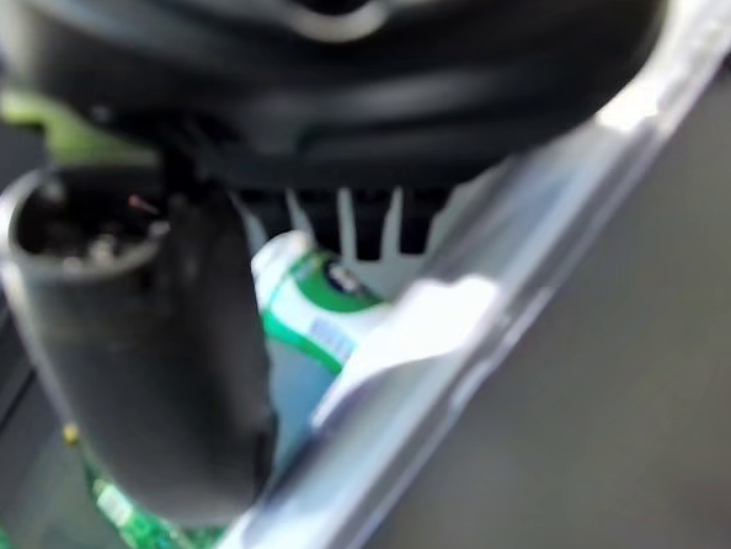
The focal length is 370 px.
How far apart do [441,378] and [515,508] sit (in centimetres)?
15.2

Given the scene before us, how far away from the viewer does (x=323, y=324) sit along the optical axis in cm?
13.3

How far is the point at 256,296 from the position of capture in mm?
77

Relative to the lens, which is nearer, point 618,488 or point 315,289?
point 315,289

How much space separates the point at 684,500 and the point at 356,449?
192mm

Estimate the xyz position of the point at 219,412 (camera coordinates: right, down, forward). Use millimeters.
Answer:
(-28, 27, 72)

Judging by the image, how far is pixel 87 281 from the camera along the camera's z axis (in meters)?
0.048

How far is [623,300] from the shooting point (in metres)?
0.213

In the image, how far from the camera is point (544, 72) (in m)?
0.046

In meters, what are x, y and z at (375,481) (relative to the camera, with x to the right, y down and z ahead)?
(0.002, 0.049, 0.088)

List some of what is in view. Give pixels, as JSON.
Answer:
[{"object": "canister", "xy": [320, 304]}]

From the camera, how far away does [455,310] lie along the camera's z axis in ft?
0.329

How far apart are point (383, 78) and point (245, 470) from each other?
0.087 metres

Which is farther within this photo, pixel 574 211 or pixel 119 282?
pixel 574 211

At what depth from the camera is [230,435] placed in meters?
0.078

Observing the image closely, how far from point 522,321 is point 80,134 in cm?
9.6

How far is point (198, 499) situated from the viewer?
0.276 ft

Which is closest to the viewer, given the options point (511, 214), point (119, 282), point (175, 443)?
point (119, 282)
